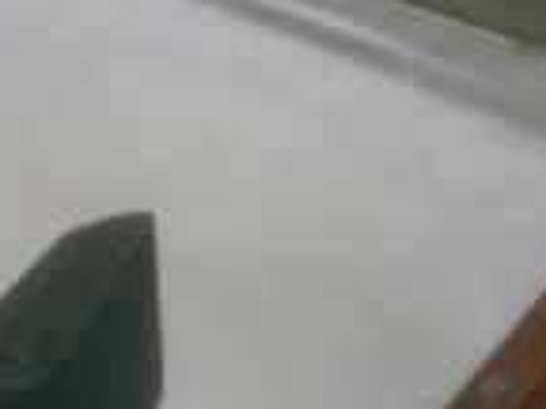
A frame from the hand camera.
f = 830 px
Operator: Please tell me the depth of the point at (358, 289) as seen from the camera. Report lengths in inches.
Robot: I'd say 7.4 inches.
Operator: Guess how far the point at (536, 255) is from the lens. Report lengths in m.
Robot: That's 0.182 metres.
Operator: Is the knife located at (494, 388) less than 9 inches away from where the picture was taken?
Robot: yes
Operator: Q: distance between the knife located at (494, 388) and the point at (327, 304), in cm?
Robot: roughly 4.5 centimetres
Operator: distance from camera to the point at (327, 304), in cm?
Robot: It's 18.7 centimetres away.
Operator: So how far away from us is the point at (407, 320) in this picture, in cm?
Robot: About 18.0 centimetres.
